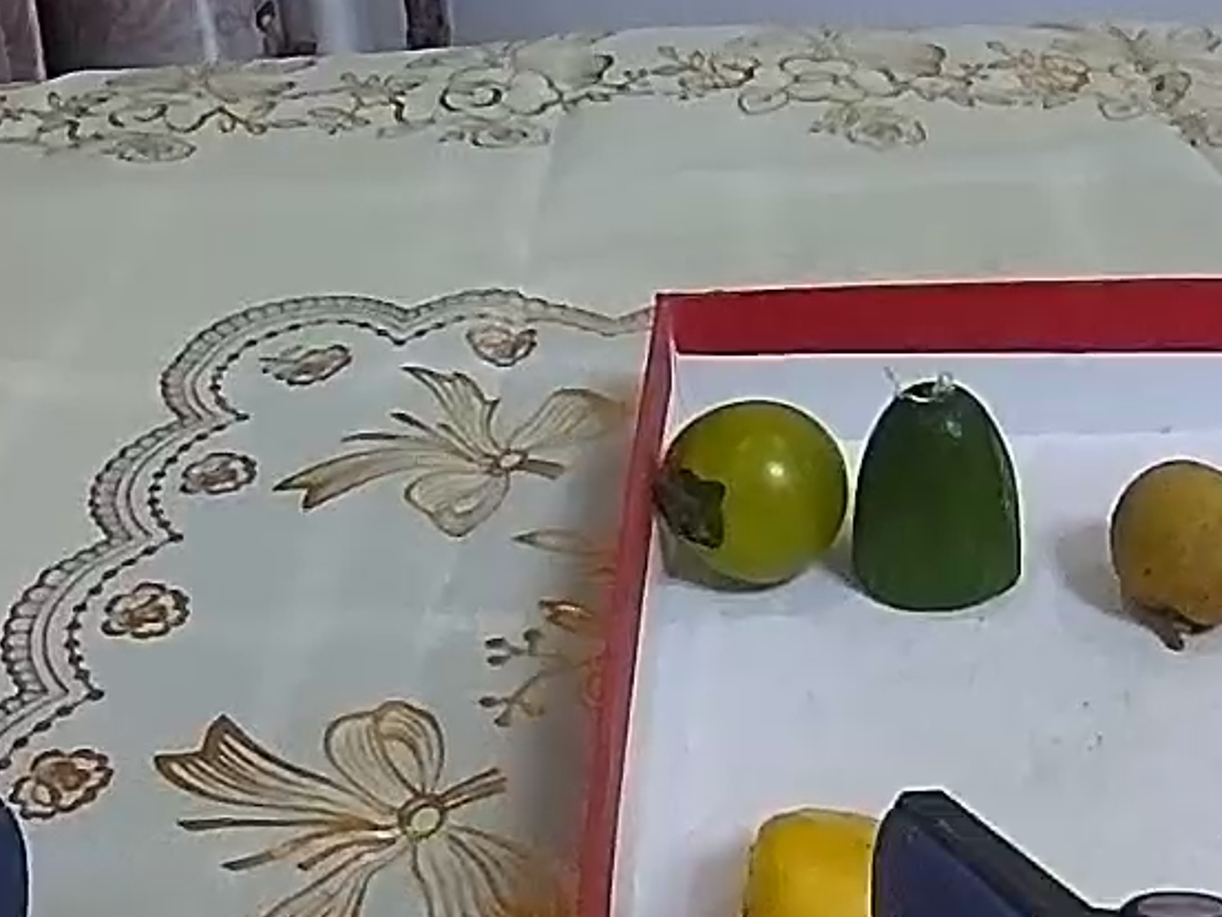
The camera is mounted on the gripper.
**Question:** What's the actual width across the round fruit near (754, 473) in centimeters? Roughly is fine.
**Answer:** 4 centimetres

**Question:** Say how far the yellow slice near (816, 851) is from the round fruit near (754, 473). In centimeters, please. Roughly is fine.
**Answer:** 10 centimetres

